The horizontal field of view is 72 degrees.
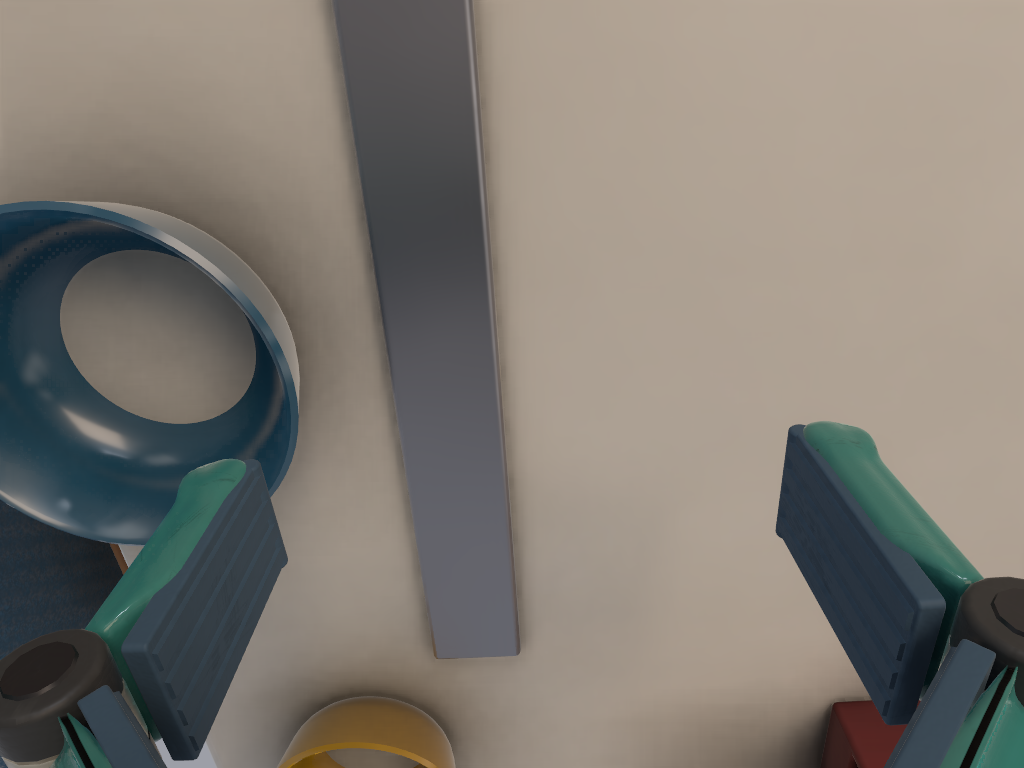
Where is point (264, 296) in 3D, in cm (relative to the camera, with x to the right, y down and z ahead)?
(-5.8, -2.1, 16.5)

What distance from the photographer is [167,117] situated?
0.163 m

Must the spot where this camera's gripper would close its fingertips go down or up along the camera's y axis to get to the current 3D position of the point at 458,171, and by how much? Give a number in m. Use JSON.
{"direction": "up", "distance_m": 0.070}

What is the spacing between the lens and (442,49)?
0.498 ft

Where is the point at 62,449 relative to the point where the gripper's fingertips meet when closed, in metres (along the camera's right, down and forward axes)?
(-0.124, -0.003, 0.056)

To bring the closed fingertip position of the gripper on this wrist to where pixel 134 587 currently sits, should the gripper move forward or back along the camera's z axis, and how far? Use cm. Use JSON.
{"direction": "back", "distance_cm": 3.4}

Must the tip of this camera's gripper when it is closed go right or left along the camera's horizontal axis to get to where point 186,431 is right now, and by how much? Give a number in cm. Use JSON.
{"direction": "left", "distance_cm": 9.6}

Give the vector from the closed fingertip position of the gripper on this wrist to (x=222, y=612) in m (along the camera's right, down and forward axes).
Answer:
(-0.049, 0.016, -0.022)

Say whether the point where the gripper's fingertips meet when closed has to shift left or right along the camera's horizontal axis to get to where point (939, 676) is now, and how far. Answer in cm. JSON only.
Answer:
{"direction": "right", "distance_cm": 4.7}

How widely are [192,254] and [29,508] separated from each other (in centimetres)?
8.7

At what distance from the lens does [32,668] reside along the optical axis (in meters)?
0.088

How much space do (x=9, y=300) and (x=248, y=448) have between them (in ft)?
0.225

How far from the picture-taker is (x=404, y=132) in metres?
0.160

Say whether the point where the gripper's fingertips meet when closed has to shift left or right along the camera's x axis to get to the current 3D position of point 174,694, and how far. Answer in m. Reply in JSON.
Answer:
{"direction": "left", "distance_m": 0.049}

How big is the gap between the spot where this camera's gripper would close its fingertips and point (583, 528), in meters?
0.091

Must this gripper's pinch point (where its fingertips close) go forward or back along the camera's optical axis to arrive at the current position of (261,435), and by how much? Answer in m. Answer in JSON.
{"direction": "forward", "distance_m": 0.059}

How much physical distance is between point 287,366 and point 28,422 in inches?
3.28

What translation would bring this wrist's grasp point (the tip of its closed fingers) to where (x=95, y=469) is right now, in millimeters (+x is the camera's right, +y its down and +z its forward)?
(-117, 3, 58)

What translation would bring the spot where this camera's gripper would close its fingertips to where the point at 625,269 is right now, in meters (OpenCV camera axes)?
(0.027, -0.050, 0.046)

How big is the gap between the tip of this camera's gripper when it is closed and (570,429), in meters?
0.070
